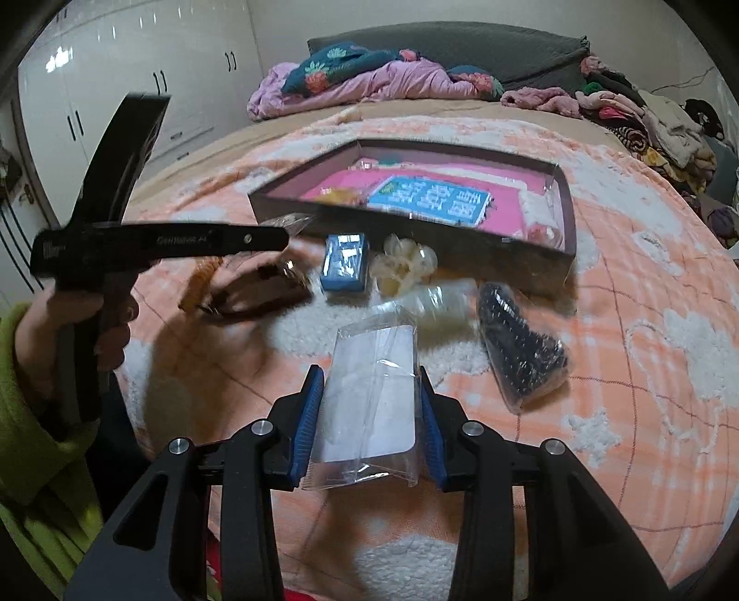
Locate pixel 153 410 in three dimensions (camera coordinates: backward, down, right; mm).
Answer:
(-159, 81, -163)

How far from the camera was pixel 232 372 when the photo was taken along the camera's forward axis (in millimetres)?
171

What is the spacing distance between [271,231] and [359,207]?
0.067m

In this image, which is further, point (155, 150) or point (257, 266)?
point (155, 150)

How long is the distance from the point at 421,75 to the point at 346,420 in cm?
160.4

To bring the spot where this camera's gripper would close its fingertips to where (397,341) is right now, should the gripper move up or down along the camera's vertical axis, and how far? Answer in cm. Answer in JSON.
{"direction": "up", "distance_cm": 2.1}

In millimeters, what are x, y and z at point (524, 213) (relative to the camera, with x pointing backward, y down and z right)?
(-180, -67, 117)

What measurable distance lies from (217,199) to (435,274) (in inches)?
15.17

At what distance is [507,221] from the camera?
0.240 metres

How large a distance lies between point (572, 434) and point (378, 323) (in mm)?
119

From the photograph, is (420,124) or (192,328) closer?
(192,328)

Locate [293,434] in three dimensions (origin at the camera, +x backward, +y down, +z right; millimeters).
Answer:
(-74, 38, -21)

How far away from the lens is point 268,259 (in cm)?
22.8

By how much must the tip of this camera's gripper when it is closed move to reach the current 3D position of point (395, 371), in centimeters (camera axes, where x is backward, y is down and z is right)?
(2.4, -1.1, 0.9)

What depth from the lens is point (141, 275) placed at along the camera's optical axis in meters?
0.287

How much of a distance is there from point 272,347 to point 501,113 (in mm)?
1137

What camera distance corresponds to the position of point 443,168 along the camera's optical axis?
34.5 centimetres

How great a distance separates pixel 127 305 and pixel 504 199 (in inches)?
13.95

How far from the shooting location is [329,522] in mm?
107

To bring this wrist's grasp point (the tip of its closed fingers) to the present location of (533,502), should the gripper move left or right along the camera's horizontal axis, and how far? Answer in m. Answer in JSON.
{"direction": "right", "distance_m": 0.044}

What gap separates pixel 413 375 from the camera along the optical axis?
0.102 metres

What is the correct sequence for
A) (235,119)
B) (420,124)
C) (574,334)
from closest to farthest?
(574,334), (420,124), (235,119)

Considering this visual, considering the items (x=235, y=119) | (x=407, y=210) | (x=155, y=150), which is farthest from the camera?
(x=235, y=119)

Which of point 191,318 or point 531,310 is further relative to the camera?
point 191,318

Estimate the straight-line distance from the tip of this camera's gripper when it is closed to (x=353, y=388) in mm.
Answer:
27

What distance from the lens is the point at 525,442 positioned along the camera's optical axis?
11.3 cm

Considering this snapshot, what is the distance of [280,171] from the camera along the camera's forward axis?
0.421 meters
